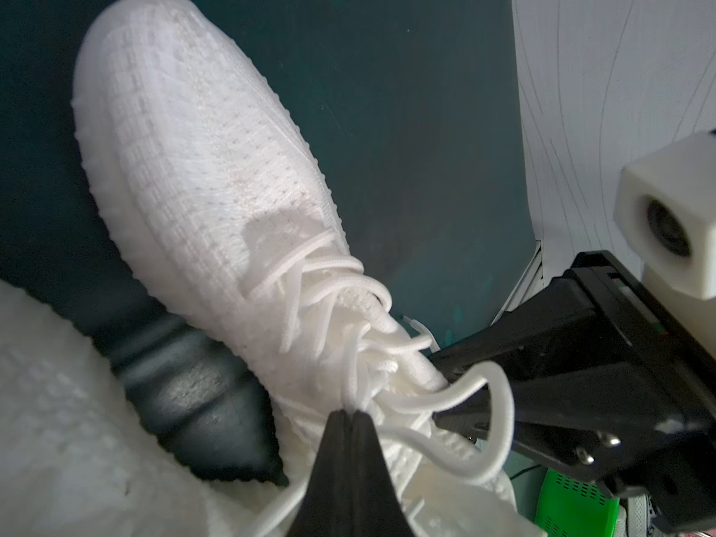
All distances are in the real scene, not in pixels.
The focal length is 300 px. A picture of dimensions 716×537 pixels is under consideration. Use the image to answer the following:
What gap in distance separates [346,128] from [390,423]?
16.1 cm

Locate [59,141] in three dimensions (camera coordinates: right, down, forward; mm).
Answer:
(-101, -40, 97)

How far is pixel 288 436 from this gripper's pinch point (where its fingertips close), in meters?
0.056

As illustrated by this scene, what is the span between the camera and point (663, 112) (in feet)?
1.370

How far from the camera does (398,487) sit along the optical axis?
0.131 meters

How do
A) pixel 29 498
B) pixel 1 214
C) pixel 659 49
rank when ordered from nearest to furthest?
1. pixel 29 498
2. pixel 1 214
3. pixel 659 49

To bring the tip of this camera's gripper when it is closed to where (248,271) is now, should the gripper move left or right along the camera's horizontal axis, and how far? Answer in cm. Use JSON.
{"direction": "left", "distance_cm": 3.4}

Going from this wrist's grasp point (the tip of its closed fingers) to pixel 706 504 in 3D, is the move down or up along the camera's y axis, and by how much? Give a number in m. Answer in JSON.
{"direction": "down", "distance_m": 0.029}

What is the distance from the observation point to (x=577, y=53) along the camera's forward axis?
444 millimetres

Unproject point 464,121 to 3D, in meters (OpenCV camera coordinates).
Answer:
(0.112, -0.146, 0.317)

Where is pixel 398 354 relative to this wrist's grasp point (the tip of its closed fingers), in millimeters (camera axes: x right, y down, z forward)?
(18, -17, 23)

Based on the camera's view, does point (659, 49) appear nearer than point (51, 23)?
No

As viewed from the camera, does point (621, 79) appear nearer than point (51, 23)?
No

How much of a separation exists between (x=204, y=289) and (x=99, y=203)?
0.046 m

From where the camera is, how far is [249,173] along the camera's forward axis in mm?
102

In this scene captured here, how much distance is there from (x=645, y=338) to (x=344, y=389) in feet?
0.421

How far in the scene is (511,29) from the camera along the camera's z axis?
1.380ft

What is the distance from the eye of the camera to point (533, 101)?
49.7cm

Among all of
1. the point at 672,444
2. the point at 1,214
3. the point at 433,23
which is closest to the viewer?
the point at 1,214

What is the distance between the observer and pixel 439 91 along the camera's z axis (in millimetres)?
275

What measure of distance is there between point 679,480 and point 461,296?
8.61 inches

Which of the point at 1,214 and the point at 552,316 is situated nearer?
the point at 1,214

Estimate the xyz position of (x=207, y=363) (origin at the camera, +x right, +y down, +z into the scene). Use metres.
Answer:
(-0.069, 0.041, 0.138)

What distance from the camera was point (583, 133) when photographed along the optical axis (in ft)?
1.569

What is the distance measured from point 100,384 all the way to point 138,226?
5.0 cm

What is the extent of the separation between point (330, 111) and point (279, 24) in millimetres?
48

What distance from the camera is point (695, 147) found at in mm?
94
